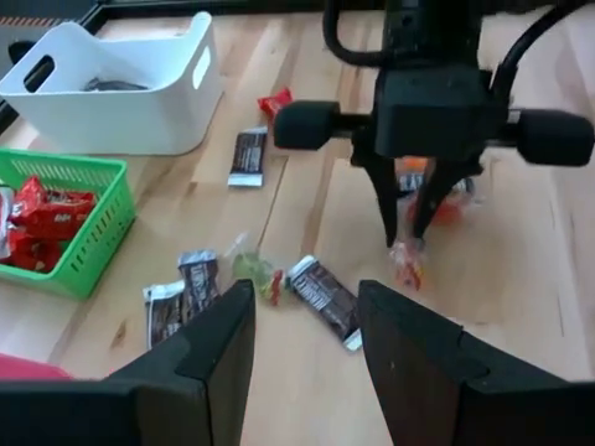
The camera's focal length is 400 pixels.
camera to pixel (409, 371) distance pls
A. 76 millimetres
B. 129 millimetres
A.
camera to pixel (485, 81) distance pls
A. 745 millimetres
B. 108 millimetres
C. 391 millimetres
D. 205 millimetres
D.
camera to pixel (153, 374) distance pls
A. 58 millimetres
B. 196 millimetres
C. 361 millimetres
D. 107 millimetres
A.
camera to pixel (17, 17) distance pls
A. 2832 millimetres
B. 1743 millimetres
A.
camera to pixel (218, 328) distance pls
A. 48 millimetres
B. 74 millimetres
B.
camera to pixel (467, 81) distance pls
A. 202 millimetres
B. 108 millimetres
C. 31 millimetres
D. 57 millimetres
A.
